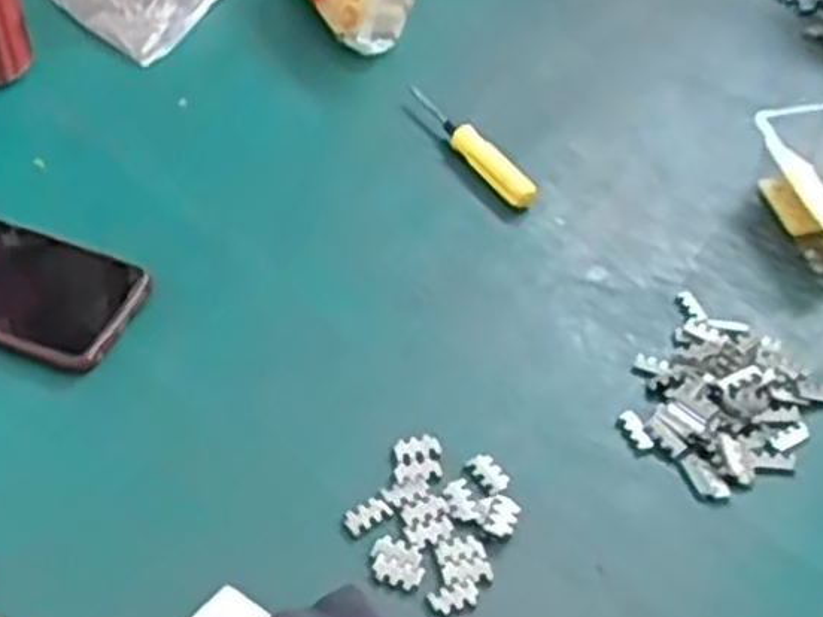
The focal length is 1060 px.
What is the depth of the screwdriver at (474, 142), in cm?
63.9
